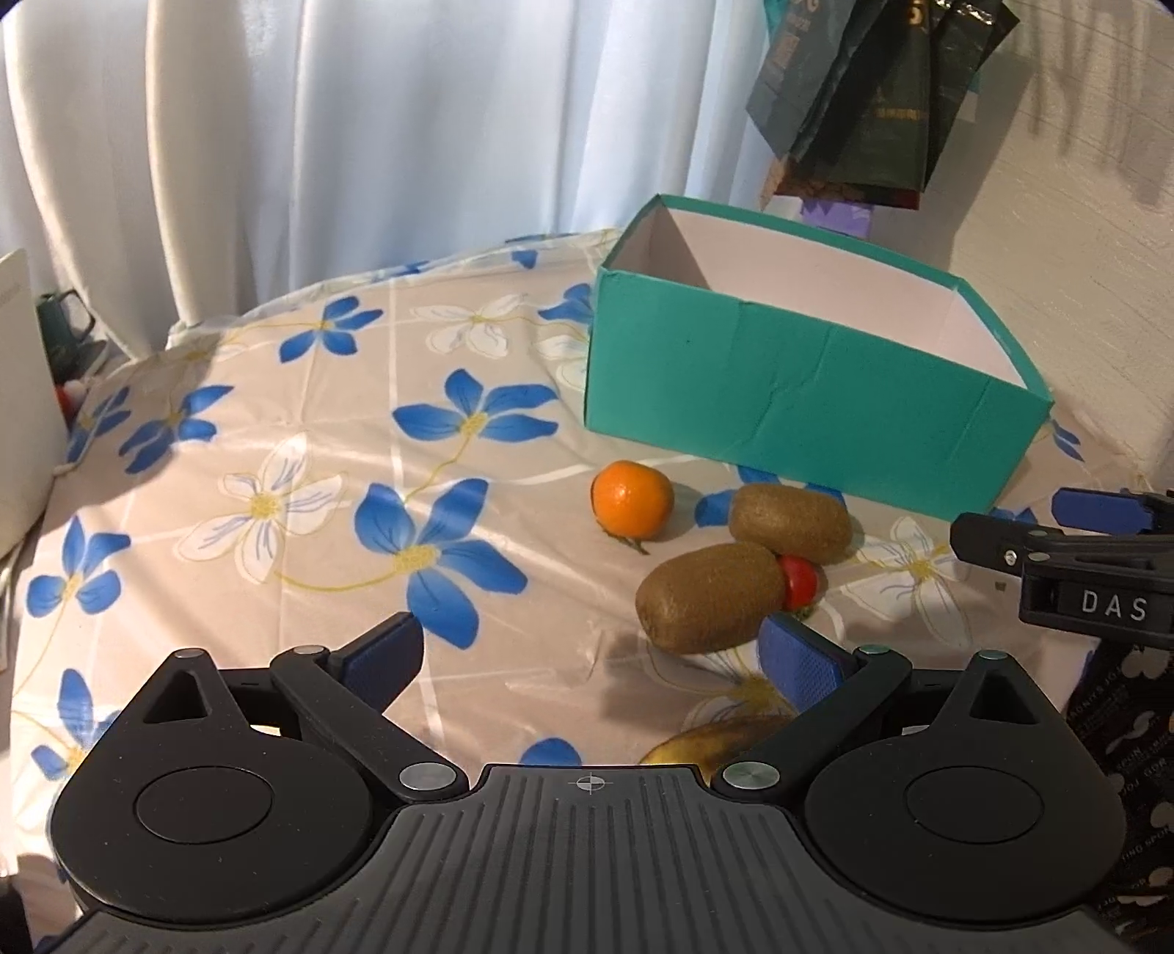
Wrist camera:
object width the orange:
1.6 inches
depth of the brown kiwi located at 797,521:
10.2 inches
true distance the small red tomato located at 800,574 to the orange located at 629,494:
3.7 inches
